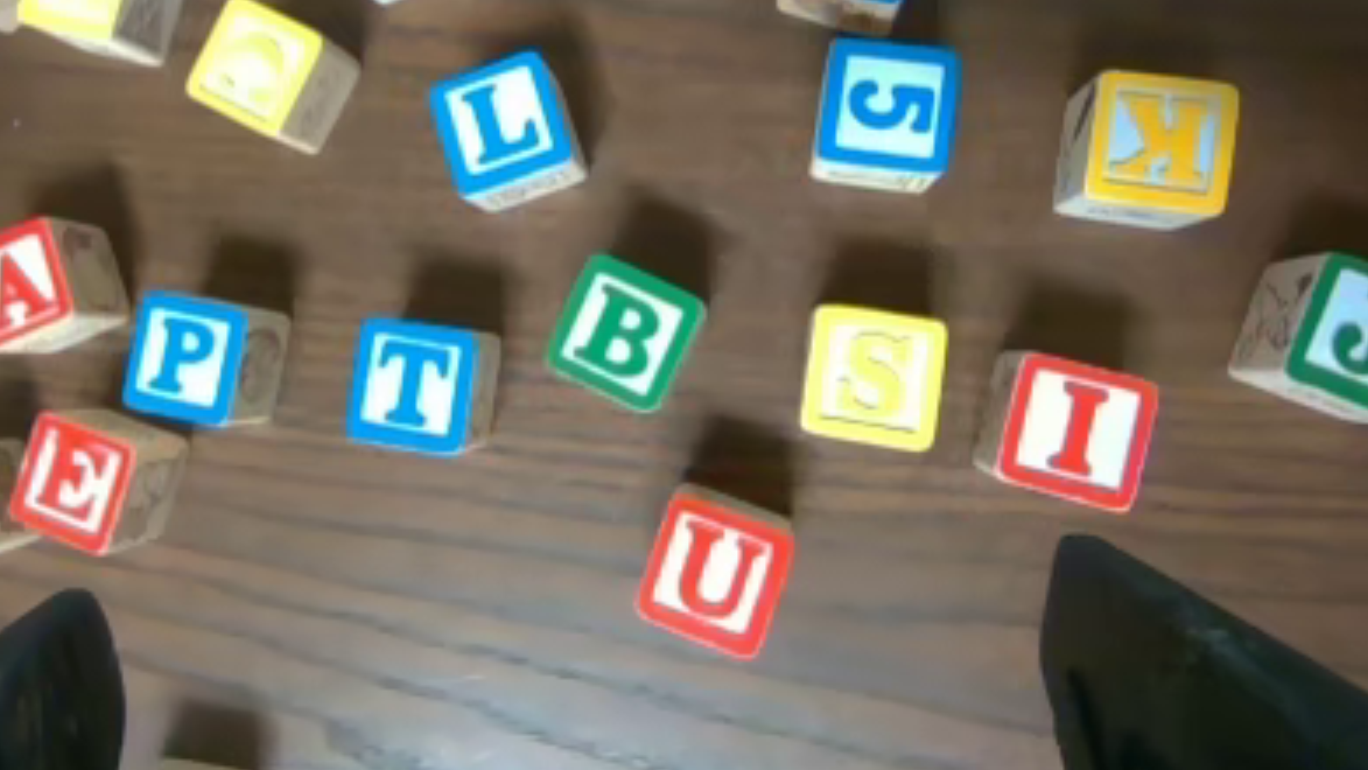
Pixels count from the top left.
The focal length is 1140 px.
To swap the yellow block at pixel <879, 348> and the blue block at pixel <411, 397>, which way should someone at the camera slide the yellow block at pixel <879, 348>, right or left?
Left
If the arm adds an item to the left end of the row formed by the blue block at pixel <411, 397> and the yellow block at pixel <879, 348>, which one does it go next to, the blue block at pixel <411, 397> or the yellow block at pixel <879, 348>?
The blue block
